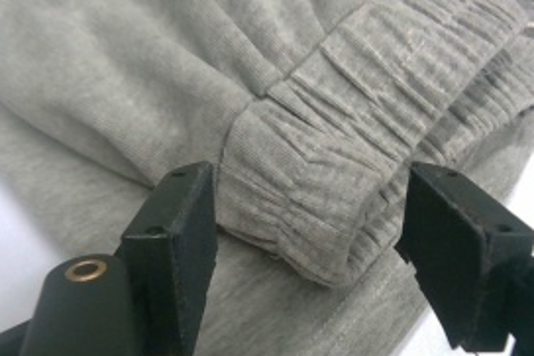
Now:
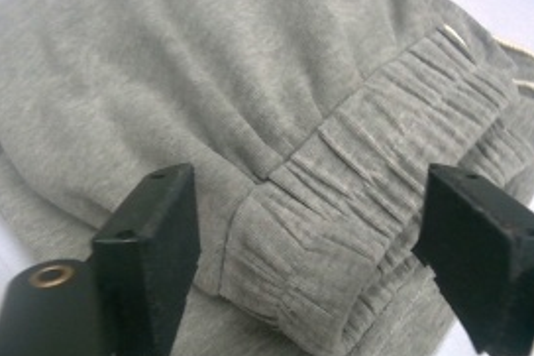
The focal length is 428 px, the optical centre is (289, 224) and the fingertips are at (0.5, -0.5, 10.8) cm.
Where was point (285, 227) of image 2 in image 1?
[286, 139]
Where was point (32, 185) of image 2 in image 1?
[4, 101]
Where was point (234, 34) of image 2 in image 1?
out of view
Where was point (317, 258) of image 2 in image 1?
[322, 171]
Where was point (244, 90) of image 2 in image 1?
[240, 3]
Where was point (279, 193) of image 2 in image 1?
[279, 110]
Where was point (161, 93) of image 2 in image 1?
[149, 6]
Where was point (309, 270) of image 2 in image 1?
[313, 183]
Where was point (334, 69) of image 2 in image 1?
out of view
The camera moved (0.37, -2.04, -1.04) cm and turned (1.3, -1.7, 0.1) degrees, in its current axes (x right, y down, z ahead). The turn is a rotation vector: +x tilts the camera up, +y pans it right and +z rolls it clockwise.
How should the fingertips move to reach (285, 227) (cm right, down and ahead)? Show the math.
Match in image 1: (286, 139)
Lens distortion: small
With the camera's turn undone = (286, 139) rotated by (-1.3, 1.7, -0.1) degrees = (299, 149)
Shift in y = 149 − 227 = -78 px
Pixels from centre = 149 − 224 = -75 px
Depth = (focal length × move down − pixels from centre × move ahead) / shift = (428 × (-2.04) − (-75) × (-1.04)) / (-78) = (-873.12 − 78) / (-78) = -951.12 / (-78) = 12.2 cm
Right of the camera = (x − centre x) × depth / focal length = (285 − 289) × 12.2 / 428 = -0.1 cm
Down from the camera = (y − centre y) × depth / focal length = (227 − 224) × 12.2 / 428 = 0.1 cm
From the fingertips = (right, down, depth) − fingertips = (-0.1, 0.1, 12.2) − (0.5, -0.5, 10.8) = (-0.6, 0.6, 1.4) cm
Is that point where the fingertips would close? maybe
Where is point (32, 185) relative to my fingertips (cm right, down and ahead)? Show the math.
Match in image 1: (4, 101)
Lens distortion: small
With the camera's turn undone = (4, 101) rotated by (-1.3, 1.7, -0.1) degrees = (23, 114)
Shift in y = 114 − 185 = -71 px
Pixels from centre = 114 − 224 = -110 px
Depth = (focal length × move down − pixels from centre × move ahead) / shift = (428 × (-2.04) − (-110) × (-1.04)) / (-71) = (-873.12 − 114.4) / (-71) = -987.52 / (-71) = 13.9 cm
Right of the camera = (x − centre x) × depth / focal length = (32 − 289) × 13.9 / 428 = -8.3 cm
Down from the camera = (y − centre y) × depth / focal length = (185 − 224) × 13.9 / 428 = -1.3 cm
From the fingertips = (right, down, depth) − fingertips = (-8.3, -1.3, 13.9) − (0.5, -0.5, 10.8) = (-8.8, -0.8, 3.1) cm
Is that point where the fingertips would close? no
